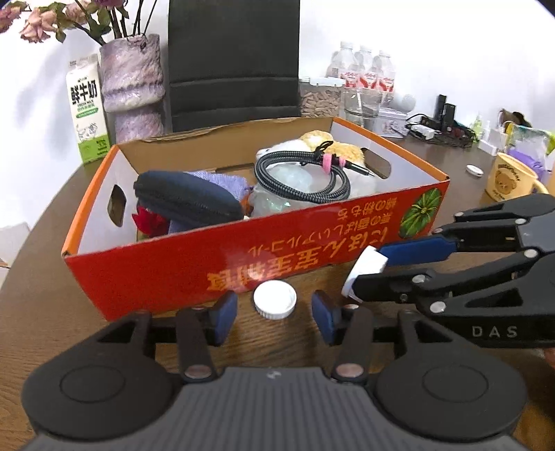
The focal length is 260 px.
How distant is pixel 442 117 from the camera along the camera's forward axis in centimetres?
67.9

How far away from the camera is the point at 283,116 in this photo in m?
0.497

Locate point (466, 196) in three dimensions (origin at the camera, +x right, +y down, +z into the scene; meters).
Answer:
(0.314, -0.059, 0.341)

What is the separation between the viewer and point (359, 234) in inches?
7.79

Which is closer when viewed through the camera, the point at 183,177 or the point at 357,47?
the point at 183,177

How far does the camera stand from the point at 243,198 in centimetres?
28.1

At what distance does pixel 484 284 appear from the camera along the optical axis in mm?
88

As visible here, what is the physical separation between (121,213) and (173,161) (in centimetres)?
13.3

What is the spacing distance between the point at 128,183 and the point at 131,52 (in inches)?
11.22

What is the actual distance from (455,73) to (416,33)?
9.37 inches

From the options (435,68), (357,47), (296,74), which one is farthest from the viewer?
(435,68)

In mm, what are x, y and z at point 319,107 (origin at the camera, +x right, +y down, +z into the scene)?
(96, -271, 511)

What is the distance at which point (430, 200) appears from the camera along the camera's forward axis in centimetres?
21.3

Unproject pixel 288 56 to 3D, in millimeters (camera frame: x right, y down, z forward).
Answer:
(24, -341, 419)

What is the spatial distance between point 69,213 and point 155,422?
1.210 ft

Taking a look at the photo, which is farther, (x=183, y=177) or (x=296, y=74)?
(x=296, y=74)

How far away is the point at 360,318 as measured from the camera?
92 millimetres

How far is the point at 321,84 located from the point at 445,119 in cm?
51.8

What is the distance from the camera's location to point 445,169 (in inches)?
16.75

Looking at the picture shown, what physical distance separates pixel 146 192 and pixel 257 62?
0.419 meters

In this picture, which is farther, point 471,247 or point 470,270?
point 471,247

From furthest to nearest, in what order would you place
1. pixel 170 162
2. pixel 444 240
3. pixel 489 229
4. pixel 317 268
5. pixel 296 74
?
1. pixel 296 74
2. pixel 170 162
3. pixel 317 268
4. pixel 444 240
5. pixel 489 229

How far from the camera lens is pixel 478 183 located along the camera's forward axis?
0.392m
